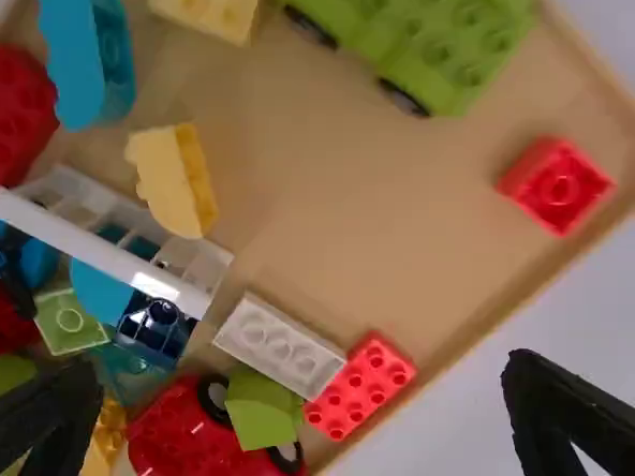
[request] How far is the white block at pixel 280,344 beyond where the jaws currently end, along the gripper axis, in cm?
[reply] 9.2 centimetres along the approach axis.
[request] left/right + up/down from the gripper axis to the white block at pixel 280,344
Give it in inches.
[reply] The gripper should go 0.4 inches left and 3.0 inches down.
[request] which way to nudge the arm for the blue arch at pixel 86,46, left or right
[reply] Easy: left.
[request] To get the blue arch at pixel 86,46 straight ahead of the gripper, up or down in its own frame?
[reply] For pointing at the blue arch at pixel 86,46, the required vertical shift in gripper coordinates is up.
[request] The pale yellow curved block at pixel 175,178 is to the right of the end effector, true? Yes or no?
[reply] no
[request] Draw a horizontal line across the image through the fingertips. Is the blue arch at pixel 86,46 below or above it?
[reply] In the image, the blue arch at pixel 86,46 is above the fingertips.
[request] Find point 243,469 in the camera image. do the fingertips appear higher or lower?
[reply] The fingertips are higher in the camera image.
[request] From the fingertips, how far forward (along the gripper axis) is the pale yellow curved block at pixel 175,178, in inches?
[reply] Roughly 3.7 inches ahead of the tips.
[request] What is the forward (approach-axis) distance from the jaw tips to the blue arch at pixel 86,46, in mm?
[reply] Estimated 99 millimetres.
